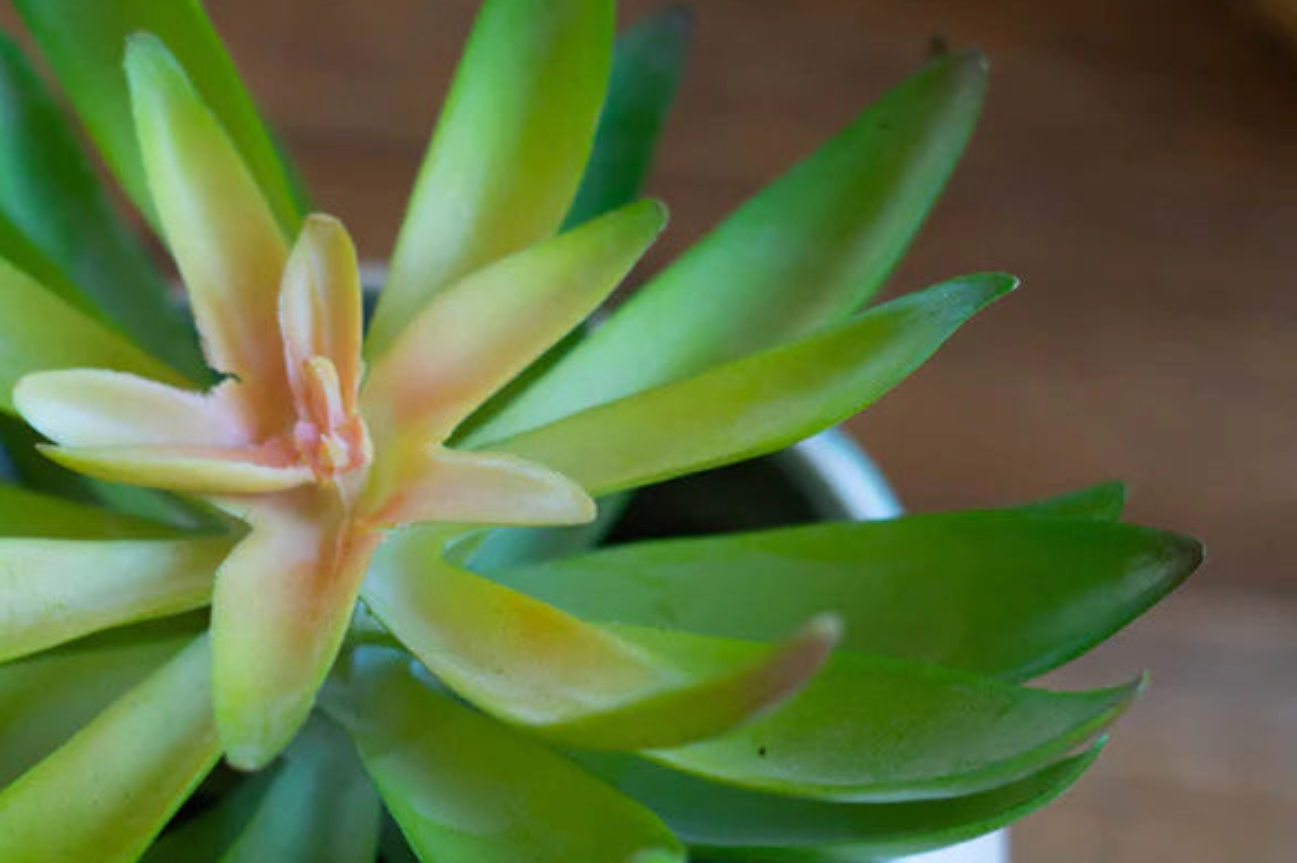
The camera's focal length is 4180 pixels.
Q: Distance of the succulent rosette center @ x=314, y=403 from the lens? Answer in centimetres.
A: 32.6 centimetres.
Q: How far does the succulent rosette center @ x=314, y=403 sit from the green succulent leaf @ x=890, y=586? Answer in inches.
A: 1.9 inches.
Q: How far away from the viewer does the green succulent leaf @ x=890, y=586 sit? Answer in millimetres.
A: 337 millimetres.
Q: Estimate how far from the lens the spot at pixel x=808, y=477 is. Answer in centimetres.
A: 36.7 centimetres.
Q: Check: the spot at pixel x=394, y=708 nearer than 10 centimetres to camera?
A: No.
